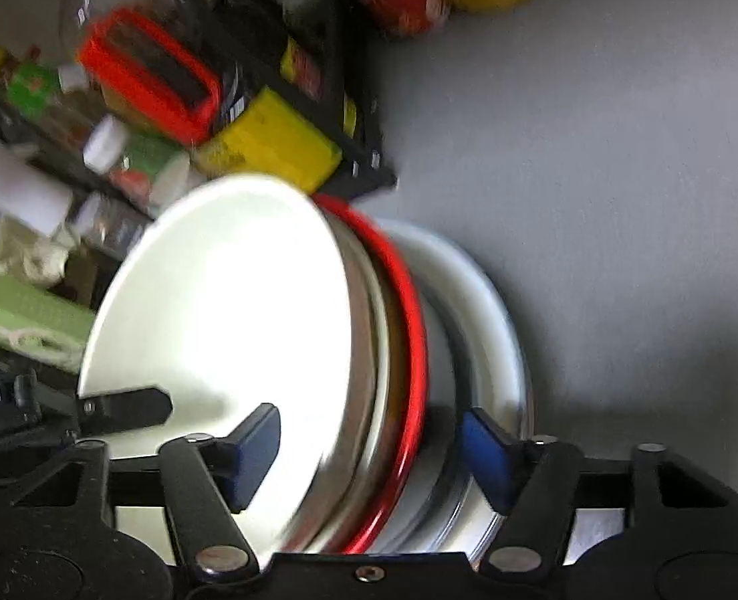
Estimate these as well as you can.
(1) Range to the point at [118, 27] in cm? Reply in plain English.
Solution: The camera is 20.3 cm from the point at [118, 27].
(2) I need to know which of the point at [405, 453] and the point at [403, 289] is farther from the camera. Reply in plain English.
Solution: The farther one is the point at [403, 289].
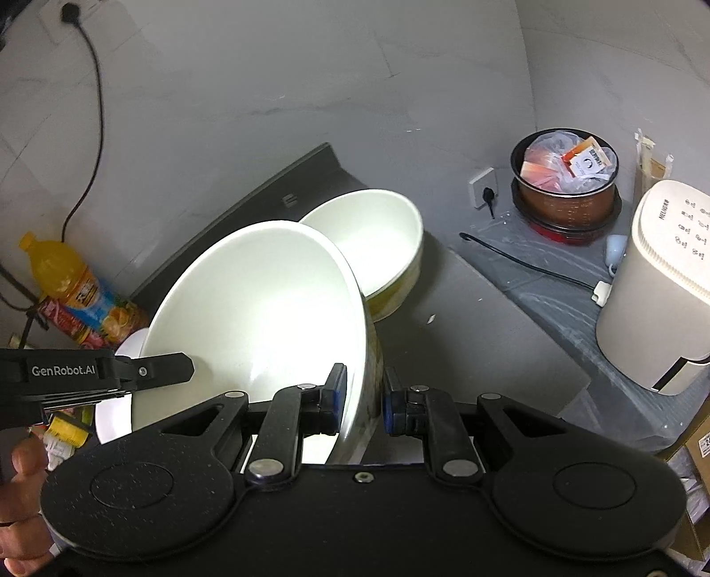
(3) Range to the point at [397, 295] in cm? Reply in plain English.
Solution: The camera is 27.5 cm from the point at [397, 295].
(4) I need to know which of the point at [440, 227] and the point at [475, 306] is farther from the camera. Reply in plain English.
Solution: The farther one is the point at [440, 227].
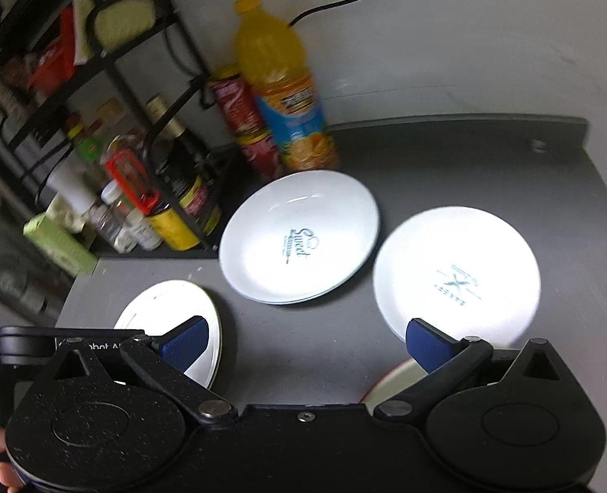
(5) Range to the point at [408, 404] in cm? Reply in plain English.
Solution: The camera is 5.7 cm from the point at [408, 404].
(6) I need to know which of the point at [243, 321] and the point at [307, 368] is farther from the camera. Reply in plain English.
Solution: The farther one is the point at [243, 321].
